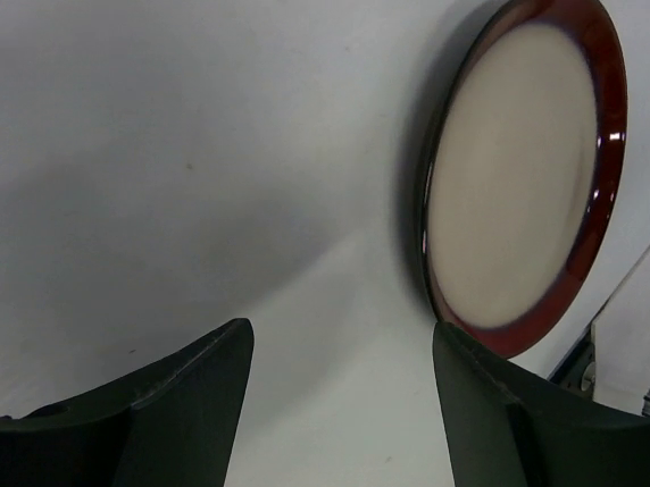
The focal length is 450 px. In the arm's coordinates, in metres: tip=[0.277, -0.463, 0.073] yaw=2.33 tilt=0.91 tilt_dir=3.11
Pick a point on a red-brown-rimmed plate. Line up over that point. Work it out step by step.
Red-brown-rimmed plate: pixel (503, 277)
Spot straight below the gripper: (279, 300)
Offset right in the picture ≈ 0.158 m
Offset up in the picture ≈ -0.020 m (measured in the arm's xy plane; from this camera angle, the point appears above the landing spot)
Picture right, in the arm's axes = (cos(yaw), sin(yaw)) = (cos(2.33), sin(2.33)) = (-0.688, 0.725)
Picture up, in the arm's axes = (-sin(yaw), cos(yaw)) = (-0.725, -0.688)
Move = offset right × picture right + offset up × picture up = 0.158 × (-0.688, 0.725) + (-0.020) × (-0.725, -0.688) = (-0.094, 0.128) m
New position = tip + move = (0.277, -0.463) + (-0.094, 0.128) = (0.183, -0.335) m
Length of the move = √((-0.094)² + 0.128²) = 0.159 m
Lined up before moving (within 0.02 m)? 0.159 ≥ 0.02, so no
